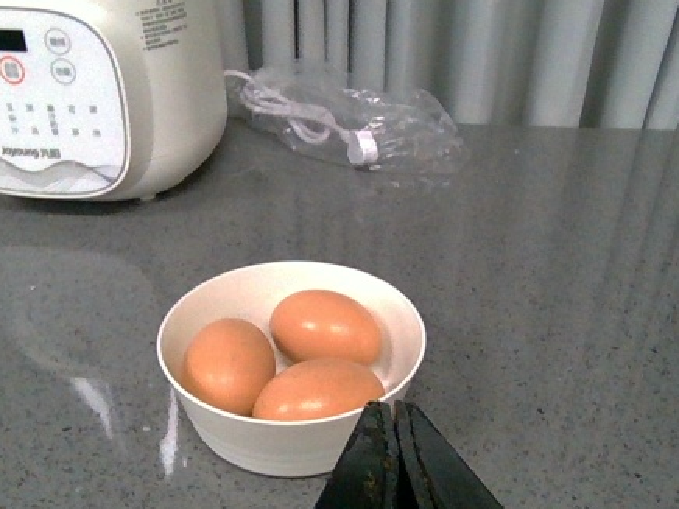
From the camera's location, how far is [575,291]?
0.395 m

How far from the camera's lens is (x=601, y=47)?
0.669 meters

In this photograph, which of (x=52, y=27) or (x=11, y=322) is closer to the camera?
(x=11, y=322)

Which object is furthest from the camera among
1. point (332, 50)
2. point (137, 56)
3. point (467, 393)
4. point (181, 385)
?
point (332, 50)

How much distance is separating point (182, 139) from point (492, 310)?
26.4 centimetres

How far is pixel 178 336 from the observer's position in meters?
0.280

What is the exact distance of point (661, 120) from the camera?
0.689 meters

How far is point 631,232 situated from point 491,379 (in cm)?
22.0

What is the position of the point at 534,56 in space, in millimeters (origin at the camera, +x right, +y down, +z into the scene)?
(209, -211, 675)

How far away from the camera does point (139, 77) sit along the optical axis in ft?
1.396

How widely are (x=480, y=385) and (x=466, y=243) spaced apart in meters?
0.155

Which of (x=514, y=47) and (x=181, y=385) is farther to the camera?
(x=514, y=47)

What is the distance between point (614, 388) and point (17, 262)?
377mm

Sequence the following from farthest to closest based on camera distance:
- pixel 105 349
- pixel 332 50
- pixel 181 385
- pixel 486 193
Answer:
1. pixel 332 50
2. pixel 486 193
3. pixel 105 349
4. pixel 181 385

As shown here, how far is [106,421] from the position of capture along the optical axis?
0.942 feet

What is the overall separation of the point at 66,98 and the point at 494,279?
310mm

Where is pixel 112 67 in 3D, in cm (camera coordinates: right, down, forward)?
(-14.8, -12.2, 40.6)

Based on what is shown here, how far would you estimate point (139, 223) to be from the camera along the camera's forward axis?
0.466 meters

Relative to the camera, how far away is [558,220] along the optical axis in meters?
0.486

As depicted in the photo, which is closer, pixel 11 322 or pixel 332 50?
pixel 11 322

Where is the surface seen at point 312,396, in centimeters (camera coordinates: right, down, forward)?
(-1.1, 5.6, 24.5)

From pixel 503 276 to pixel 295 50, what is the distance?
0.372 metres

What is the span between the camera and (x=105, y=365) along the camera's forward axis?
0.322m
